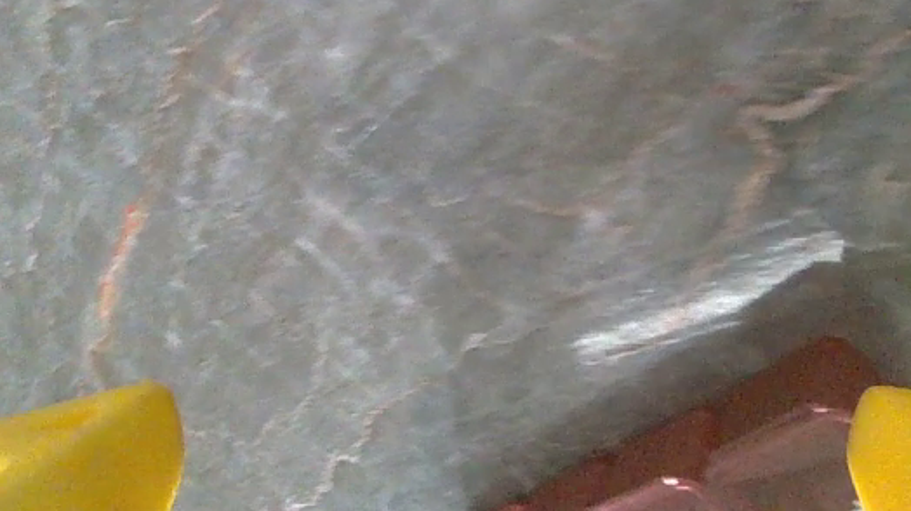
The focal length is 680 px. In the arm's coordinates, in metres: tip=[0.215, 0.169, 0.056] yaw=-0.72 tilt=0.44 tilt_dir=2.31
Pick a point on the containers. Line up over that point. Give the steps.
Containers: at (682, 510)
Going straight down, the gripper lands at: (609, 271)
Gap right in the image ≈ 0.021 m
Gap up in the image ≈ -0.033 m
Image right, in the arm's axes = (cos(yaw), sin(yaw)) = (cos(-0.72), sin(-0.72)) = (0.752, -0.659)
Image up, in the arm's axes = (-sin(yaw), cos(yaw)) = (0.659, 0.752)
Move = gap right · image right + gap up · image up = 0.021 · (0.752, -0.659) + (-0.033) · (0.659, 0.752) = (-0.006, -0.039) m
New position = tip + move = (0.215, 0.169) + (-0.006, -0.039) = (0.209, 0.130) m
Distance to move = √((-0.006)² + (-0.039)²) = 0.039 m
Lined up to begin with (within 0.02 m)? 0.039 ≥ 0.02, so no
